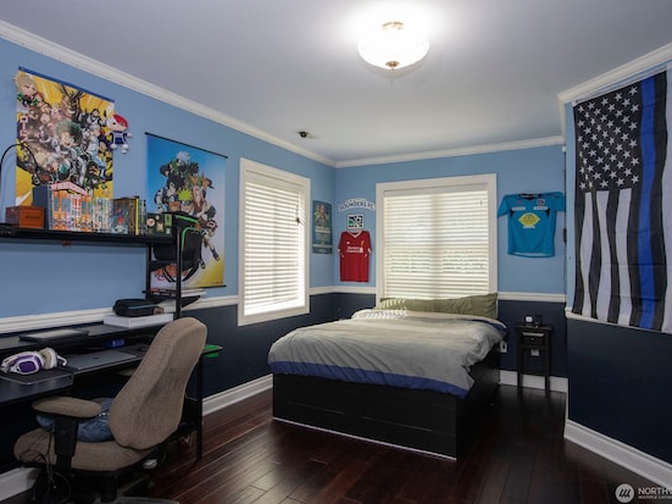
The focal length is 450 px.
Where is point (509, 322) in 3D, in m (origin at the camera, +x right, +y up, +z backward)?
(1.85, -0.76, -4.93)

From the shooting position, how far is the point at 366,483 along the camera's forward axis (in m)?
2.68

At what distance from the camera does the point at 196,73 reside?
10.3ft

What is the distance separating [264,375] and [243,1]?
3428 millimetres

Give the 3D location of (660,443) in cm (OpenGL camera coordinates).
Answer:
(194, -115, -280)

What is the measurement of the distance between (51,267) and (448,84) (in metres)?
2.94

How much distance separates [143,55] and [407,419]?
2979 millimetres

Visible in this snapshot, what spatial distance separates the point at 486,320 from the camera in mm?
4549

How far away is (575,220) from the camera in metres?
3.49

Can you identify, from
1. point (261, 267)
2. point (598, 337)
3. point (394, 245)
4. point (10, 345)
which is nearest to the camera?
point (10, 345)

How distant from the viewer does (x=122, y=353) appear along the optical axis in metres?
2.54

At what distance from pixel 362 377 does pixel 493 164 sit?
3.04 metres

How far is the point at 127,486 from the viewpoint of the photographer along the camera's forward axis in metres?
2.40

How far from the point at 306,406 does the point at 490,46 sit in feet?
9.20

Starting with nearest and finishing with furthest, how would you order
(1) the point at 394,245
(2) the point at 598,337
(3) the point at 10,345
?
(3) the point at 10,345, (2) the point at 598,337, (1) the point at 394,245

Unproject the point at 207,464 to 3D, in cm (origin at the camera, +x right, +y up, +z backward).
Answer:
(-83, -137, -287)

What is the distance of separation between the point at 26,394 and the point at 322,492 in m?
1.62

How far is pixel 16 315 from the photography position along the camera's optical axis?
97.7 inches

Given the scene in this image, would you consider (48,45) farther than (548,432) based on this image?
No

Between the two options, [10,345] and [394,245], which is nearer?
[10,345]

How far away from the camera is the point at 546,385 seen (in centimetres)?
453

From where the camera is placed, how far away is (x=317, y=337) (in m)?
3.55

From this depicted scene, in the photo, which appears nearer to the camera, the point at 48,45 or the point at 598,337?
the point at 48,45
